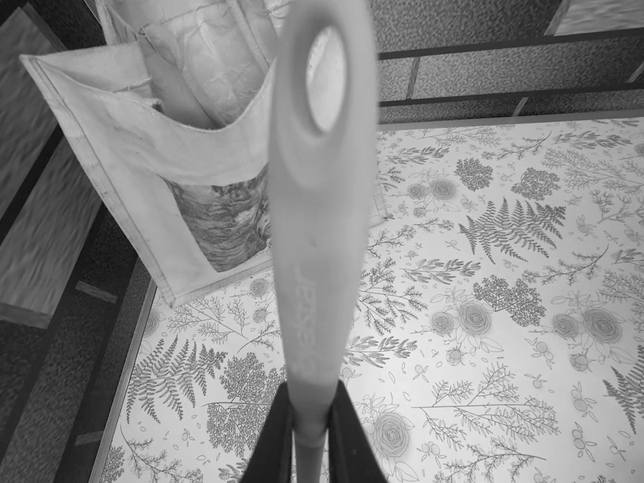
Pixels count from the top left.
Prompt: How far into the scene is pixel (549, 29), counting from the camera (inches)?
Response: Roughly 16.4 inches

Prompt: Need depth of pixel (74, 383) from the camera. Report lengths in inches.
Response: Roughly 13.1 inches

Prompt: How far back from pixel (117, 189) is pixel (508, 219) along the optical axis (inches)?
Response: Roughly 7.2 inches

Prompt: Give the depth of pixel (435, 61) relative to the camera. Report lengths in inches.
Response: Roughly 17.9 inches

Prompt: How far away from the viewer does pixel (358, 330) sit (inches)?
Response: Roughly 14.7 inches

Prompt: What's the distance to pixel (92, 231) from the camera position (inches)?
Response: Roughly 14.1 inches

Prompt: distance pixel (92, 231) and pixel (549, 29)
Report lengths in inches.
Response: Roughly 28.1 inches

